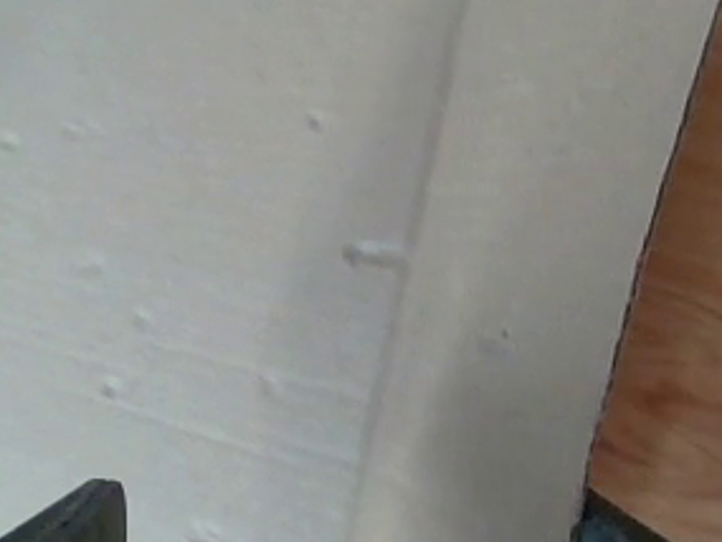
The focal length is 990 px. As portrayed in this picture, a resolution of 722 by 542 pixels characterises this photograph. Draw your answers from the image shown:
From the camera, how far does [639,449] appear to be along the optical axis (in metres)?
0.185

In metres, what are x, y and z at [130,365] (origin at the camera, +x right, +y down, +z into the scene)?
(-0.050, 0.021, 0.210)

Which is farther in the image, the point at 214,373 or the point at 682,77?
the point at 214,373

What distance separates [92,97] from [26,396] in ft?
0.232

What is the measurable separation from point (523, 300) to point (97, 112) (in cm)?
11.9

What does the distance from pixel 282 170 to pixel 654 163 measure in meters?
0.078

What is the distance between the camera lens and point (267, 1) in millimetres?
206

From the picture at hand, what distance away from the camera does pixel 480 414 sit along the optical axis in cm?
15.6

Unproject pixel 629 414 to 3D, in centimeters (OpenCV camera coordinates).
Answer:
(5.1, 2.7, 18.5)

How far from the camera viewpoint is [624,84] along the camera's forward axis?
0.504ft

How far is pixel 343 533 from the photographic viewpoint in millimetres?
176

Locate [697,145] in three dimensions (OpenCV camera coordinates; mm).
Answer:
(57, -21, 171)

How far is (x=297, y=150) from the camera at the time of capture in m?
0.196

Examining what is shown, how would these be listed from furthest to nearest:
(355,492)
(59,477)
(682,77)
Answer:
(59,477), (355,492), (682,77)

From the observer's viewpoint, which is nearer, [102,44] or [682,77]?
[682,77]

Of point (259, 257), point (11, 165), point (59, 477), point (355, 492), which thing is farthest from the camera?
point (11, 165)

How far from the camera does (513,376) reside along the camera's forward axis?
15.3 cm

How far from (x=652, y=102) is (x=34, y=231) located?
14.7cm

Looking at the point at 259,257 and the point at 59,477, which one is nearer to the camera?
the point at 259,257

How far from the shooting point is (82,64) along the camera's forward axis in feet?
0.764

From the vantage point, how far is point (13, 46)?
0.247 metres

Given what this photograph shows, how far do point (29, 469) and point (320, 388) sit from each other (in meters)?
0.084

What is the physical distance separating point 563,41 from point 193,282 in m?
0.088
